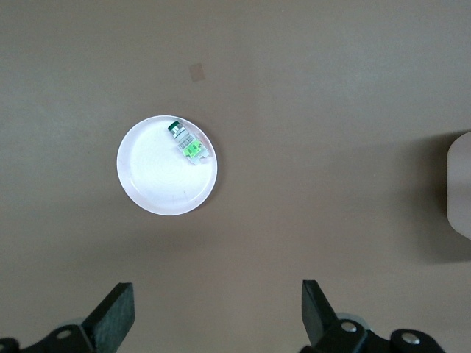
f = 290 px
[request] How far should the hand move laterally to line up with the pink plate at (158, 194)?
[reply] From here, 14.3cm left.
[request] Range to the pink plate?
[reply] The depth is 54.9cm.
